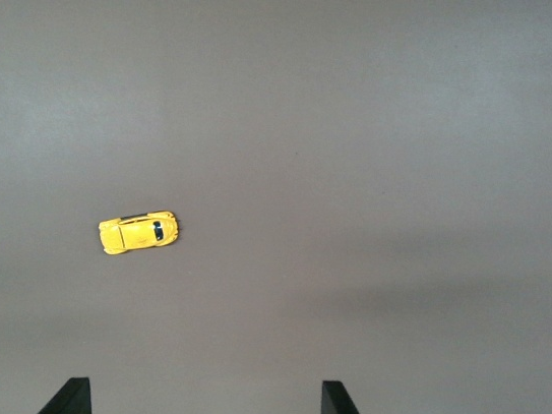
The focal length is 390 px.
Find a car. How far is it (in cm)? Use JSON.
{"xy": [139, 234], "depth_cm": 51.5}
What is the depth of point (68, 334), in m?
0.585
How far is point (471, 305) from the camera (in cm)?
55.6
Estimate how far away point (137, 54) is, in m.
0.497
